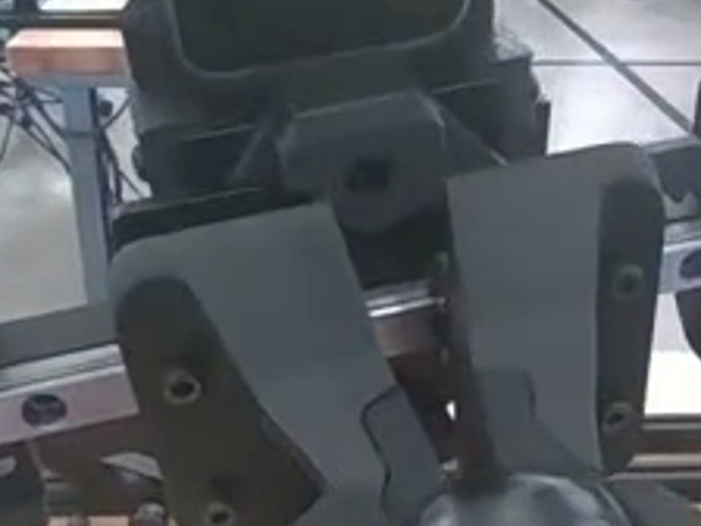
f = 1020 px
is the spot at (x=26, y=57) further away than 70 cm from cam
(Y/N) Y.
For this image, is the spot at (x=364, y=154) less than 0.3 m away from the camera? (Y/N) Y.
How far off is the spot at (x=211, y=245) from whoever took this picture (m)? 0.133
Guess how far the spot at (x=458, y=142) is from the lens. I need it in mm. 153
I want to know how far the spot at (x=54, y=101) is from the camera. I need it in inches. 72.6
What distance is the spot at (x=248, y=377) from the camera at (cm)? 12.8
